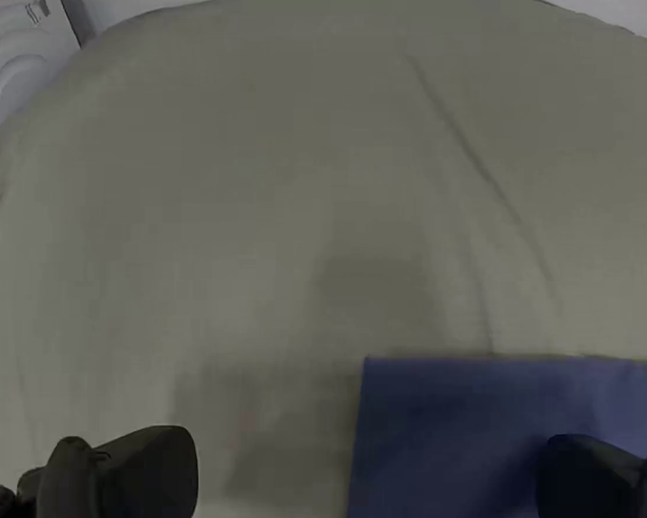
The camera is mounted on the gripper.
Query: Quick one: the surface at 629,315 or the surface at 508,504, which is farther out from the camera? Return JSON.
Result: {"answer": "surface at 629,315"}
Query: Not the pixel distance, the real one: how far is the surface at 161,291 from the surface at 629,315, in centimetres? Return JSON.
Result: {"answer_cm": 21.4}
Query: How far is the surface at 188,313 from where the picture was taken, in centimetres? Return JSON.
Result: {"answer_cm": 13.7}
